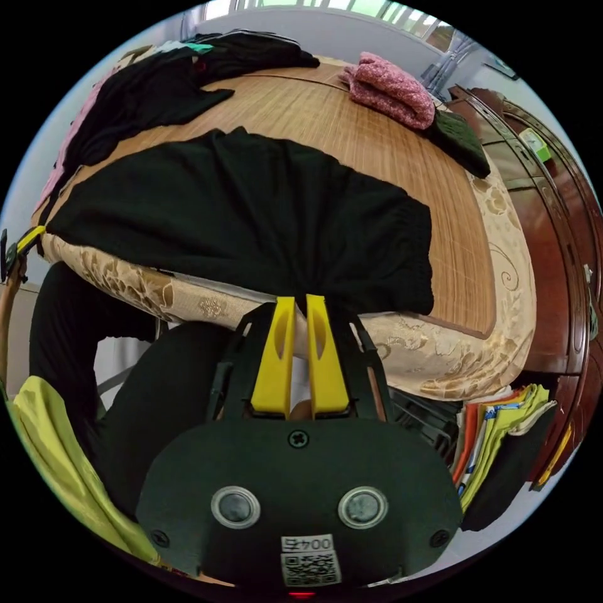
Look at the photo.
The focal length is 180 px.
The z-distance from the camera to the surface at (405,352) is 26.1 cm.
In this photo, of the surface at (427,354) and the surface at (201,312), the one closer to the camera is the surface at (201,312).
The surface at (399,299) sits 22.4 cm from the camera.
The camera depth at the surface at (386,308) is 23.5 cm.
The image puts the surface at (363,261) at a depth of 22.7 cm.
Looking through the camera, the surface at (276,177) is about 22.8 cm away.
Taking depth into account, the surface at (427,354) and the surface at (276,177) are 39.8 cm apart.
